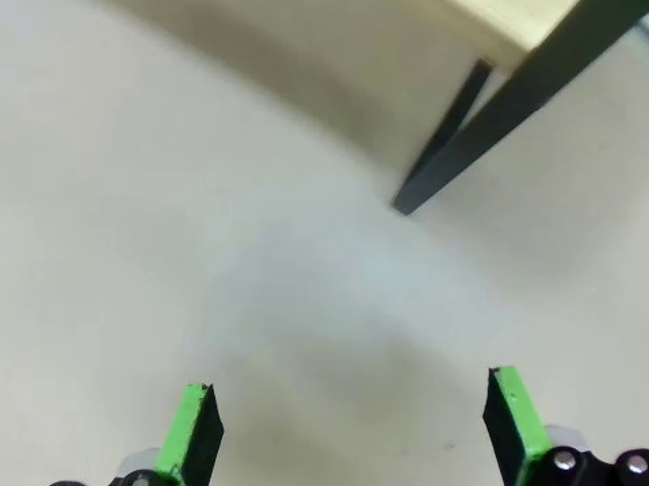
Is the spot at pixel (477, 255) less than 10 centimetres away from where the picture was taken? Nope.
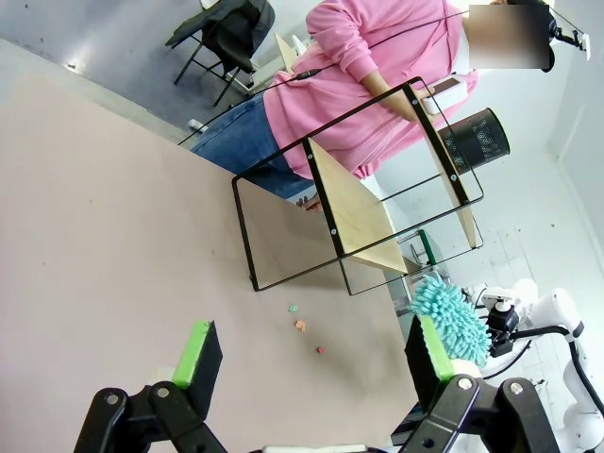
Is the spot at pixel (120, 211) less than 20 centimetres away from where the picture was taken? Nope.
